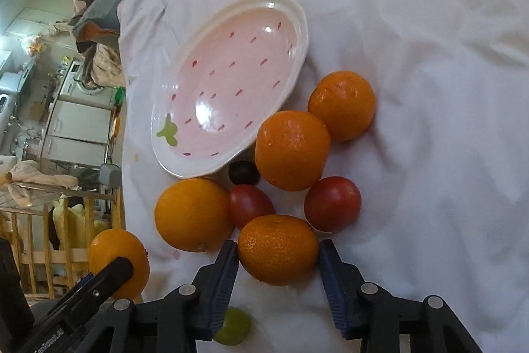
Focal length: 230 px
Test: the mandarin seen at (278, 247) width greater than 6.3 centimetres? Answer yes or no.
No

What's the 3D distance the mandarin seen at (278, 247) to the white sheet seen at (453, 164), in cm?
9.6 centimetres

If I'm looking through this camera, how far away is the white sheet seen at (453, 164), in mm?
86 millimetres

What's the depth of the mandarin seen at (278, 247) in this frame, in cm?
10.8 centimetres

